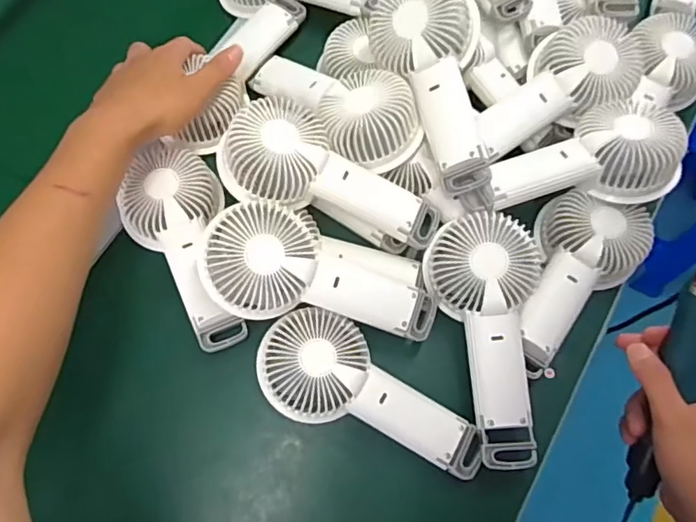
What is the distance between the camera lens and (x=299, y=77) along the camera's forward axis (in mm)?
482

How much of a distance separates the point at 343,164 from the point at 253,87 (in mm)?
144

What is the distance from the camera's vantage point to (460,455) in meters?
0.405

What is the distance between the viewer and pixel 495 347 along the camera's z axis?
410 mm

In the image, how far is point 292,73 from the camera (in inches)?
19.19

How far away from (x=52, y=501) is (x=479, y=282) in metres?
0.347

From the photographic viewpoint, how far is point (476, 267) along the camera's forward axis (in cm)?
41.1

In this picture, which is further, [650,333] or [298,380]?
[650,333]

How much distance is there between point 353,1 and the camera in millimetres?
513

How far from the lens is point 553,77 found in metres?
0.469

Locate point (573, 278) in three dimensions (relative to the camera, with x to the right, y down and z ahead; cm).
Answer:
(17.8, 1.4, 44.5)

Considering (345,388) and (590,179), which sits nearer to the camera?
(345,388)

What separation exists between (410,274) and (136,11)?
470mm

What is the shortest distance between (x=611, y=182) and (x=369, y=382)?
0.251 metres

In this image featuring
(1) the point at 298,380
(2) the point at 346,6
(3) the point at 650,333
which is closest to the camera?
(1) the point at 298,380

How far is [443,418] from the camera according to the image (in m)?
0.403

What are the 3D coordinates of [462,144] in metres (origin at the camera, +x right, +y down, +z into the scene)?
(0.089, -0.091, 0.440)

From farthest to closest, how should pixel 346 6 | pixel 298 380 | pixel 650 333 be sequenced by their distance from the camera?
1. pixel 346 6
2. pixel 650 333
3. pixel 298 380

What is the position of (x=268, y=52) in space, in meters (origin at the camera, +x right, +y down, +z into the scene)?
(-0.075, -0.194, 0.510)

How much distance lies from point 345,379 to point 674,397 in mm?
228

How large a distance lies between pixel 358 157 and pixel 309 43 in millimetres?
163

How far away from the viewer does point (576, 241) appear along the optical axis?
0.456m
